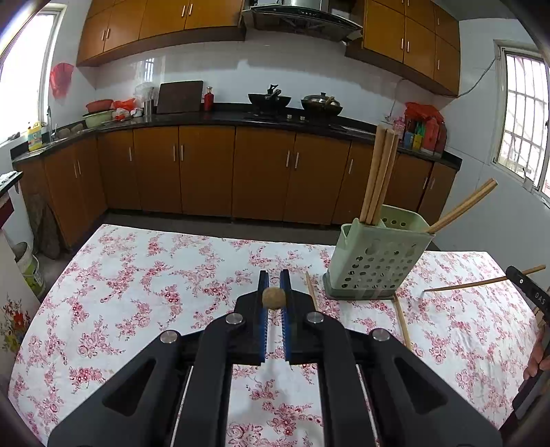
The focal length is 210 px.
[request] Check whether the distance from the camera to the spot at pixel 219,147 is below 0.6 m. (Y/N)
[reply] N
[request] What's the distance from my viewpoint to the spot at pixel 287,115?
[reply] about 1.33 m
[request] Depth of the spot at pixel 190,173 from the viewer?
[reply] about 1.34 m
